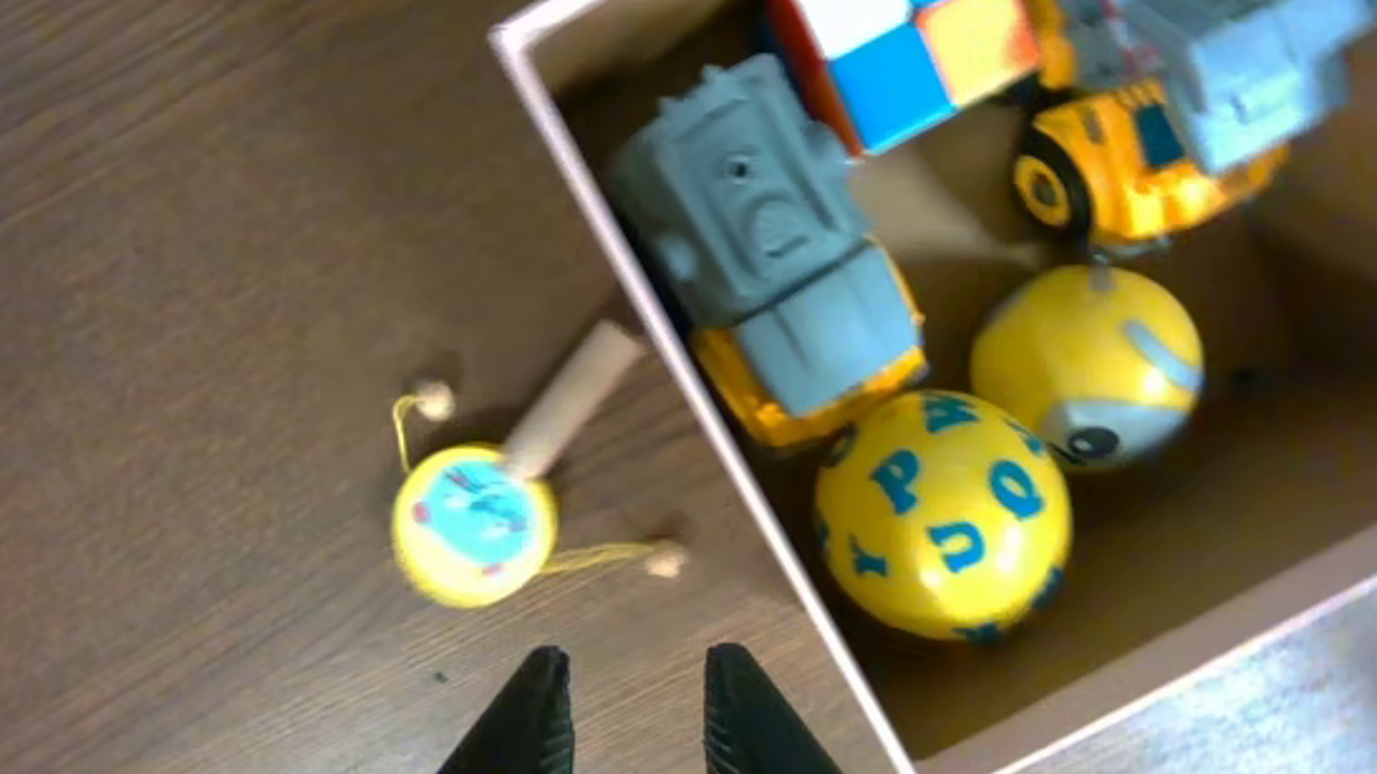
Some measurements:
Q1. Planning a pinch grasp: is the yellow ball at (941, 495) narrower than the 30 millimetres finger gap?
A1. no

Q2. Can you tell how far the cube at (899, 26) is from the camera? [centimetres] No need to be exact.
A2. 20

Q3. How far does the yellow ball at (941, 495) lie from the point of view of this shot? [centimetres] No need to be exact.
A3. 19

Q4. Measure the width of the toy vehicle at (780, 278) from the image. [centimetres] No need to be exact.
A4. 5

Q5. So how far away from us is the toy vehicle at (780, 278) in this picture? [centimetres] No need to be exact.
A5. 19

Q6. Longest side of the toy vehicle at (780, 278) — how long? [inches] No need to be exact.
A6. 4

